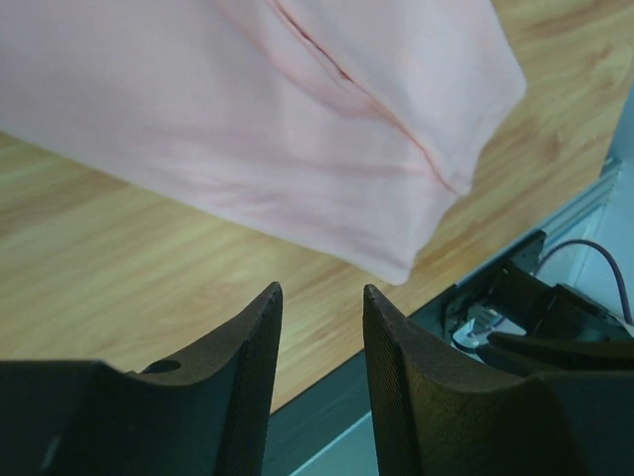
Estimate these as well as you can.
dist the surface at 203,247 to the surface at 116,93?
Approx. 10 cm.
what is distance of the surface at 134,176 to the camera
Approx. 20 cm.
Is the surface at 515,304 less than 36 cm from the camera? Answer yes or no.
No.
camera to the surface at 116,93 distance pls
Approx. 17 cm.
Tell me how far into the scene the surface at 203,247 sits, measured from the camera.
Approx. 24 cm.
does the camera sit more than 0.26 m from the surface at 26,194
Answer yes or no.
No.
